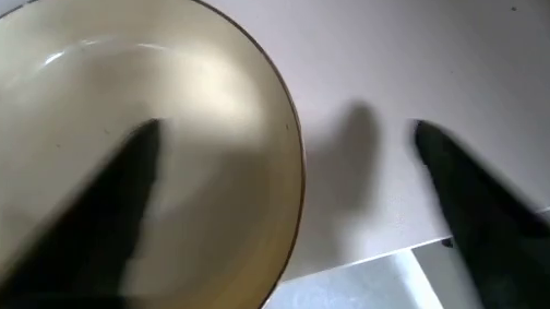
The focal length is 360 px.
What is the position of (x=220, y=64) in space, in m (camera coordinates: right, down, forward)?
(-0.024, -0.040, 0.156)

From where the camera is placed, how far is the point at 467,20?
16.0cm

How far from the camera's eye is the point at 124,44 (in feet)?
0.524

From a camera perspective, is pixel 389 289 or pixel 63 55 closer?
pixel 63 55

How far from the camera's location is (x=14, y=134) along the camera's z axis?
0.151 m

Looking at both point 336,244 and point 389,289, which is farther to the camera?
point 389,289

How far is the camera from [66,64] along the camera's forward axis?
0.157 metres

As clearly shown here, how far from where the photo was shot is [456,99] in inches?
6.22

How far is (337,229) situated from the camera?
0.502 ft

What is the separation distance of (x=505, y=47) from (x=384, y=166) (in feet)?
0.254

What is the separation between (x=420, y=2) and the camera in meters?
0.159

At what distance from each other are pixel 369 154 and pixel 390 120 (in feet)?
0.057

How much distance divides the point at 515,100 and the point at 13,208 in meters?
0.223

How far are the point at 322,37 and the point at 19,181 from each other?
0.480 ft

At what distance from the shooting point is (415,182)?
0.156m

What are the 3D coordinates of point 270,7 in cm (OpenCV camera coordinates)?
(-0.2, -6.6, 15.7)

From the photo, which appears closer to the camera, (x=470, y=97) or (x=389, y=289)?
(x=470, y=97)

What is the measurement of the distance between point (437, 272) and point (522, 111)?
0.978 ft

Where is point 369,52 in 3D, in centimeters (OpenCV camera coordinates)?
(4.2, -4.5, 15.7)

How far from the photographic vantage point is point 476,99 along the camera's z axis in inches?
6.23

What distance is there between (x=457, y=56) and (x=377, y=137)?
0.052 m
